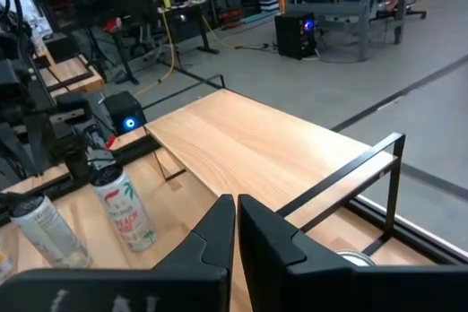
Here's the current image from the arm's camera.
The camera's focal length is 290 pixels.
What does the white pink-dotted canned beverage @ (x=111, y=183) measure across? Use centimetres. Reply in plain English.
A grasp on the white pink-dotted canned beverage @ (x=111, y=183) requires a jaw opening of about 5.0 cm.

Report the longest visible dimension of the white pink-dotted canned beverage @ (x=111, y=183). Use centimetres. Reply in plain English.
The overall length of the white pink-dotted canned beverage @ (x=111, y=183) works out to 14.1 cm.

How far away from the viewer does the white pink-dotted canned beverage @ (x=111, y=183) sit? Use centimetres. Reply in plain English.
The white pink-dotted canned beverage @ (x=111, y=183) appears at a camera distance of 40.6 cm.

